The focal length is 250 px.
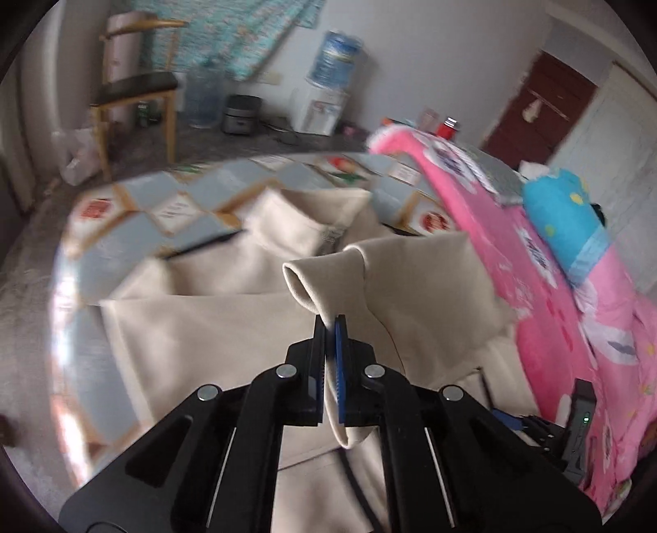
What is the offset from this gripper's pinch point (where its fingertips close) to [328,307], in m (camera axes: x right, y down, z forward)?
(-0.001, -0.009, 0.008)

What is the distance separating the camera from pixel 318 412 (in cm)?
6.5

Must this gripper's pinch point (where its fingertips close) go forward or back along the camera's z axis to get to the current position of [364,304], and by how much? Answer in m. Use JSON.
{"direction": "forward", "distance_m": 0.030}

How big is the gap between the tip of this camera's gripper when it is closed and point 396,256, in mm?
87

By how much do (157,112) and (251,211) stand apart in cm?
150.7

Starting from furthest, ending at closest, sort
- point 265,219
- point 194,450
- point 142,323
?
point 265,219
point 142,323
point 194,450

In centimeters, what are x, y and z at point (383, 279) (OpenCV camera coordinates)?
(3.8, 1.3, 17.8)

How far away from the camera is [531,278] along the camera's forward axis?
0.47 meters

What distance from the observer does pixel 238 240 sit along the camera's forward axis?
0.29 metres

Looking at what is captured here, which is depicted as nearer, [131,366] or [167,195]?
[131,366]

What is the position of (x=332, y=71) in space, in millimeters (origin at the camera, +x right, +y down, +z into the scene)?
(16, -1197, 1256)

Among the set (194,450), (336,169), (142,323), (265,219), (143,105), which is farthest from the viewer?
(143,105)

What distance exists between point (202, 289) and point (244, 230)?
3.65 inches

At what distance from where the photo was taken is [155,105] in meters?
1.05

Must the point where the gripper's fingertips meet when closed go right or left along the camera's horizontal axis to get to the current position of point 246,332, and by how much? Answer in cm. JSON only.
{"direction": "left", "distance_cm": 7.9}

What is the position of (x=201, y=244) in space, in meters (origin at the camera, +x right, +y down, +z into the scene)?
(-0.149, -0.020, 0.266)

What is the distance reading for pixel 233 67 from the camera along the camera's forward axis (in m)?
1.14

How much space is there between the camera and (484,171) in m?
0.66

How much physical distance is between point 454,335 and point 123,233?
15.55 inches

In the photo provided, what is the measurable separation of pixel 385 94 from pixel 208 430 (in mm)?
2172

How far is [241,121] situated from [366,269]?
1397 millimetres

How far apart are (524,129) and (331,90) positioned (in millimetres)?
2219

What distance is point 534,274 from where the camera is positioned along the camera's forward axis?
1.600 ft

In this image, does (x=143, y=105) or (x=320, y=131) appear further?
(x=320, y=131)

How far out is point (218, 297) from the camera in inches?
9.18

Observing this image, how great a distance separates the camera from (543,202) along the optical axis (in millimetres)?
698
